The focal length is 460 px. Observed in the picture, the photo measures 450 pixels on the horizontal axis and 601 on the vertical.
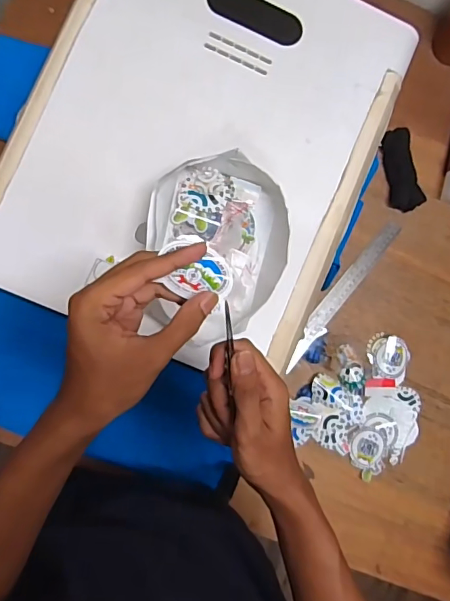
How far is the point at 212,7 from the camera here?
56.1 cm

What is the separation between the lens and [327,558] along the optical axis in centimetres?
38.2

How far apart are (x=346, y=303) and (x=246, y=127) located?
31.9 centimetres

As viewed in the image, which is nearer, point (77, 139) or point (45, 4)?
point (77, 139)

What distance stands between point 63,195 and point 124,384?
29.9cm

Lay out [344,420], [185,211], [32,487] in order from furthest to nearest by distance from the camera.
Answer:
[344,420], [185,211], [32,487]

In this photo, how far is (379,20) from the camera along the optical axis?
57.4cm

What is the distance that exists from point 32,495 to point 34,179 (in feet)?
1.146

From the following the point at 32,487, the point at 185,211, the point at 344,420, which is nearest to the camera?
the point at 32,487

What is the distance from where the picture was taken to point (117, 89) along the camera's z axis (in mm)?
546

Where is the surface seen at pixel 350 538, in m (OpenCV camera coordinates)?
(0.194, 0.367, 0.714)

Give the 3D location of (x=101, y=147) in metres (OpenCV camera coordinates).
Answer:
(-0.143, -0.177, 0.541)

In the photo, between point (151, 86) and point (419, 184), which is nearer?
point (151, 86)

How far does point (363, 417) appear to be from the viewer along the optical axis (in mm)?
723

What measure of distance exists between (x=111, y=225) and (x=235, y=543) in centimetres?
36.1

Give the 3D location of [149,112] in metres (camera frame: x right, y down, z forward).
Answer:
(-0.089, -0.220, 0.547)

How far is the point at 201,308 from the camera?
33.9 cm

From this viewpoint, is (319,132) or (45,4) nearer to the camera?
(319,132)

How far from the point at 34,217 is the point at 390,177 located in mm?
531

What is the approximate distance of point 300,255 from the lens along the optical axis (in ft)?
1.827

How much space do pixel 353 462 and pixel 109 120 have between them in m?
0.592

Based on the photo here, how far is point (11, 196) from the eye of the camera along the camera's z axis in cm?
53.0

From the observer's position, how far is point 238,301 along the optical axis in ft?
1.777
